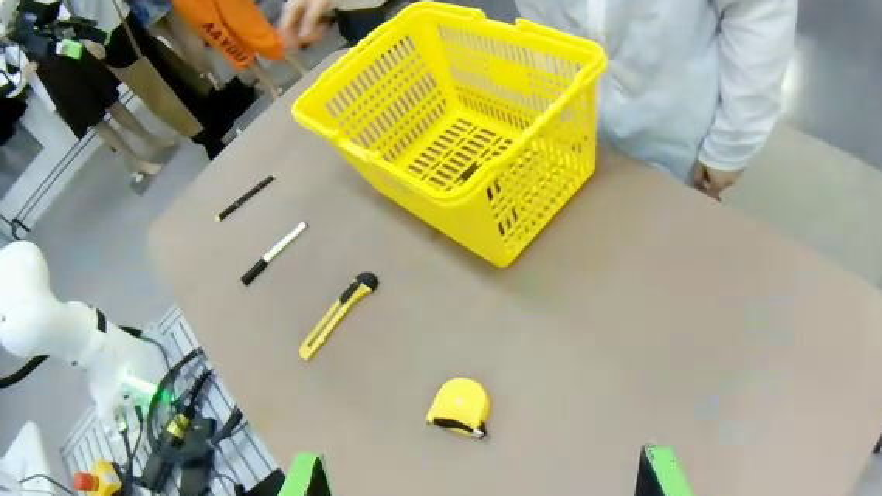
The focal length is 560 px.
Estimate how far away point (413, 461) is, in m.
0.595
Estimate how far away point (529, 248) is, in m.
0.697
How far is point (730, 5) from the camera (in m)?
0.569
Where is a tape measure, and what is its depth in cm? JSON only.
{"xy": [459, 406], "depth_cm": 58.7}
